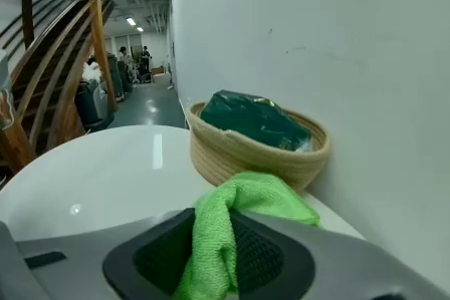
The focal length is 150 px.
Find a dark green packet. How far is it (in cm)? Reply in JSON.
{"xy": [253, 122], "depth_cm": 19.4}
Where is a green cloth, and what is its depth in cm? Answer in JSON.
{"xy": [217, 239], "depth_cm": 8.0}
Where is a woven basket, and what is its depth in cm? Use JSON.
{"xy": [255, 147], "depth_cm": 15.3}
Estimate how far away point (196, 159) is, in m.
0.243
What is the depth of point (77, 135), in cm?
144.3
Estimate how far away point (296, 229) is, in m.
0.064
